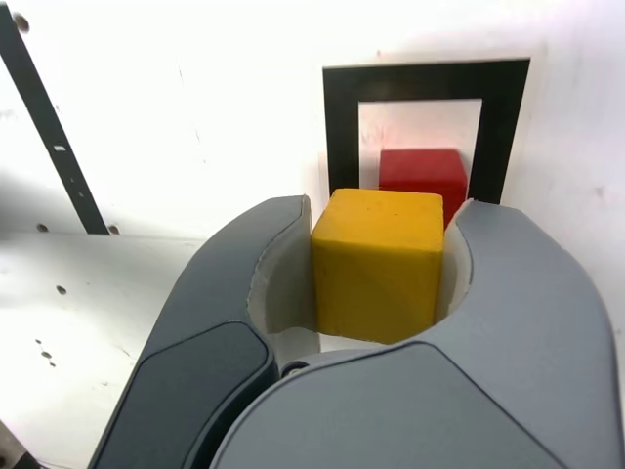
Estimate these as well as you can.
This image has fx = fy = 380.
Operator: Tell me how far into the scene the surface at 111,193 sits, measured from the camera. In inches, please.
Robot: 10.4 inches
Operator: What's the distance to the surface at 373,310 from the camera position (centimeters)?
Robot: 12.2 centimeters
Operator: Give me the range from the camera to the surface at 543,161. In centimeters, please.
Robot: 19.8 centimeters
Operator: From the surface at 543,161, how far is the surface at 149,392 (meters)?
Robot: 0.211 meters
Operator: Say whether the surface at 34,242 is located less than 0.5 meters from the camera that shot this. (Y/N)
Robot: Y
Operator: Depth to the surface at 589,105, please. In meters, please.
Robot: 0.180 meters
